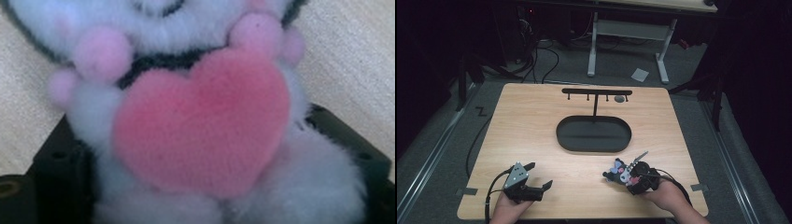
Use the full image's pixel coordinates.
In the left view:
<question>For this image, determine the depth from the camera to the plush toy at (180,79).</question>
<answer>6.0 cm.</answer>
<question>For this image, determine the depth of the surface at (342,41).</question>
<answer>11.2 cm.</answer>
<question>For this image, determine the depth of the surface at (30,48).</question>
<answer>10.5 cm.</answer>
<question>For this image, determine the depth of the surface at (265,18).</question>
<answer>6.4 cm.</answer>
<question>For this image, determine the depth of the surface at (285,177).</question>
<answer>5.2 cm.</answer>
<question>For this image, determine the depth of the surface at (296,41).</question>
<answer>7.0 cm.</answer>
